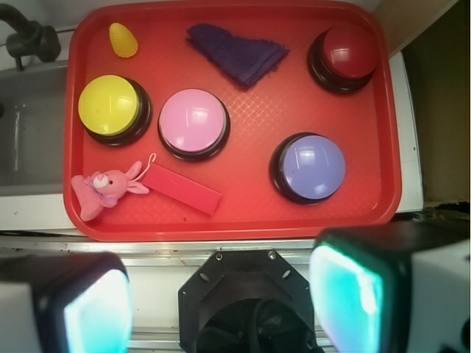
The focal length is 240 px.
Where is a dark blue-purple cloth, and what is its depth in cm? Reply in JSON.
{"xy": [246, 59], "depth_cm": 32.3}
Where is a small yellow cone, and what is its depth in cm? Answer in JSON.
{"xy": [123, 40], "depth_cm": 30.7}
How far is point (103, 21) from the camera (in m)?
0.325
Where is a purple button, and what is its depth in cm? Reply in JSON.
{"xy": [307, 163], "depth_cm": 28.4}
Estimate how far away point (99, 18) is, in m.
0.320
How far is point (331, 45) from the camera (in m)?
0.298
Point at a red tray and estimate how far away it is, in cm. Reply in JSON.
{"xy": [287, 104], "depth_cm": 32.5}
